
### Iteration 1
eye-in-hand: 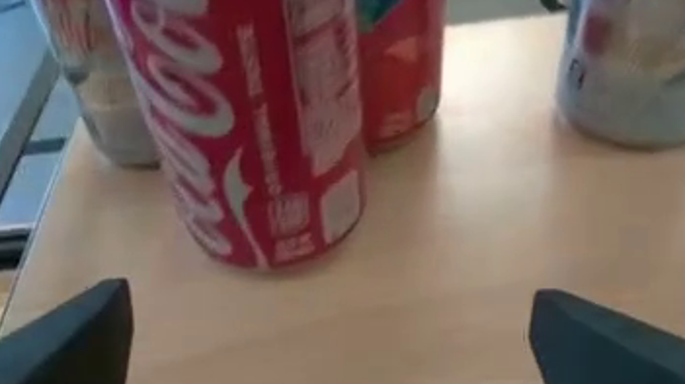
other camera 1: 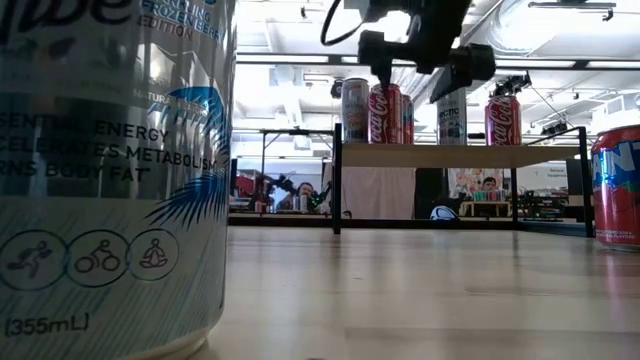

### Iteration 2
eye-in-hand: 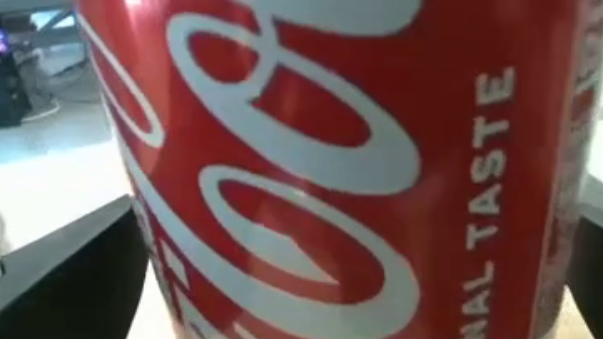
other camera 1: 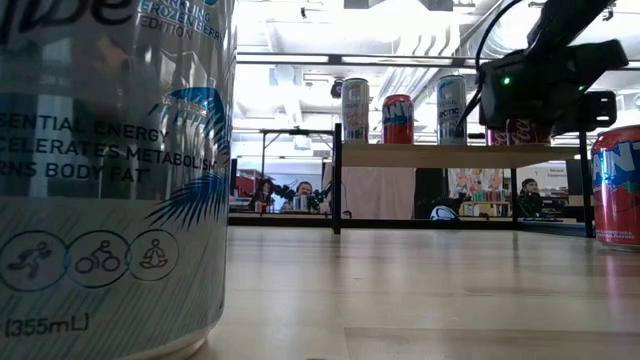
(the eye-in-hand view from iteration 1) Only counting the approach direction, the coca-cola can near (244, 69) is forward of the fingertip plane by 59 millimeters.
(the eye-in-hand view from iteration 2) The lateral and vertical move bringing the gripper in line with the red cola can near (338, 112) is 8 millimeters to the left and 38 millimeters up.
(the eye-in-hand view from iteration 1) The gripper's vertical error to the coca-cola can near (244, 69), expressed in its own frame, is 33 millimeters up.
